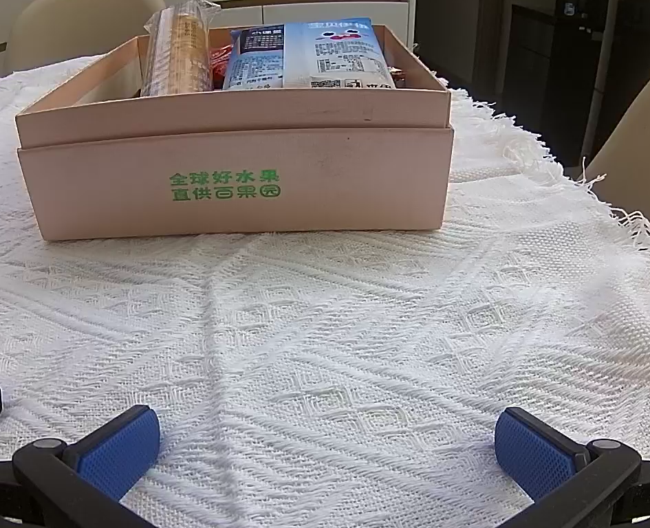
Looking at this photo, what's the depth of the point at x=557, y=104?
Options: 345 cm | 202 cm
202 cm
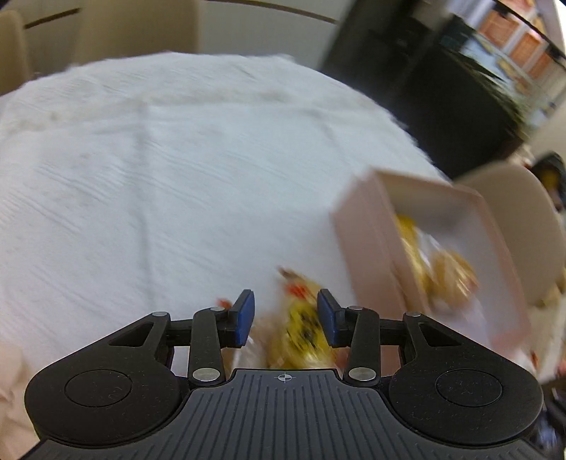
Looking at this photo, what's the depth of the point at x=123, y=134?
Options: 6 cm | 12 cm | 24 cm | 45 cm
24 cm
